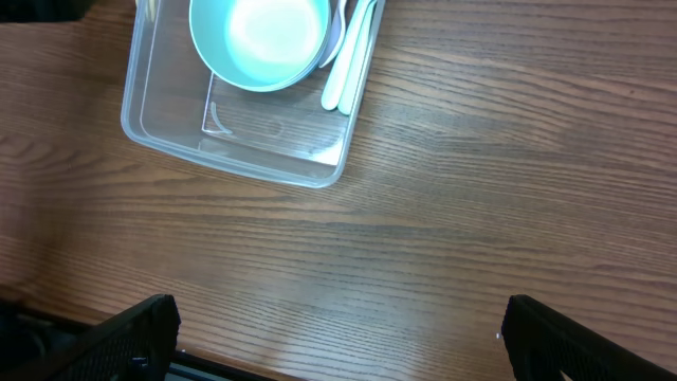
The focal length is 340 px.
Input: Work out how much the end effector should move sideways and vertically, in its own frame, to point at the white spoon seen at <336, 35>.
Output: Left by 0.001 m, up by 0.069 m
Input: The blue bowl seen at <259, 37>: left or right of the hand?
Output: Left
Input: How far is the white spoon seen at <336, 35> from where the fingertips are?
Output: About 0.292 m
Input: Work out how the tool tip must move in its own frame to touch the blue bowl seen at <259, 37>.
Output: Left by 0.076 m, up by 0.067 m, forward by 0.290 m
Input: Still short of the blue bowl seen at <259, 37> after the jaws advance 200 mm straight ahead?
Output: Yes
